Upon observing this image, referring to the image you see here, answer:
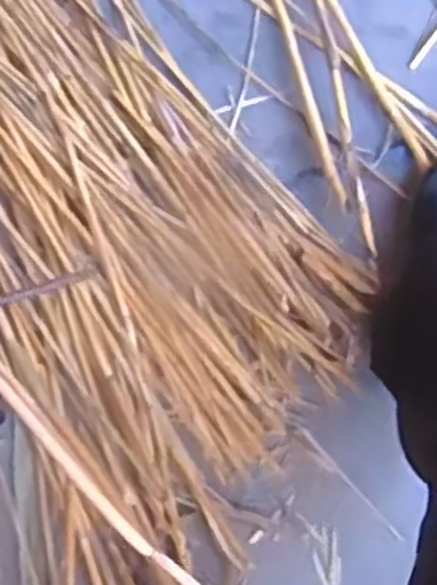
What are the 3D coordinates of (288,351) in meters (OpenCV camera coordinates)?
(0.069, 0.057, 0.882)

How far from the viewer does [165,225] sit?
0.92m

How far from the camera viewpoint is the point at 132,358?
87.9 cm

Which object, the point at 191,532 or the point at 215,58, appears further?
the point at 215,58

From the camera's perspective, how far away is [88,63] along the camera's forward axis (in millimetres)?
1048

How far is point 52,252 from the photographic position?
3.020 ft

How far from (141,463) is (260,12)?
0.61 meters

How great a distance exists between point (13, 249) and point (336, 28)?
0.50 metres

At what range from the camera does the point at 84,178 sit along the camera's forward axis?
94.8 cm

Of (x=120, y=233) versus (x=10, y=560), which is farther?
(x=120, y=233)

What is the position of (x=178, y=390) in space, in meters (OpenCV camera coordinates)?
(-0.038, 0.092, 0.867)

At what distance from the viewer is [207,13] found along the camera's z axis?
1136 millimetres

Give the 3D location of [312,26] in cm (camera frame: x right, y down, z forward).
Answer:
(12.0, -33.7, 110.2)

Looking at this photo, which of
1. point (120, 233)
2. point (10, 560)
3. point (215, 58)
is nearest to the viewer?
point (10, 560)

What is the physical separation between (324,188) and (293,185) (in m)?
0.04

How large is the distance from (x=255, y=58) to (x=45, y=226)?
0.36 meters

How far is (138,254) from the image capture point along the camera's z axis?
91.1 cm

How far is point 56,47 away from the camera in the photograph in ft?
3.47

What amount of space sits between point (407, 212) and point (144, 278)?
0.30m

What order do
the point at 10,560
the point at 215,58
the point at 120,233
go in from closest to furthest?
the point at 10,560, the point at 120,233, the point at 215,58

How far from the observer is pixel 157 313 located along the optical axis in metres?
0.89

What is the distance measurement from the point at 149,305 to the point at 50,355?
10.8 centimetres
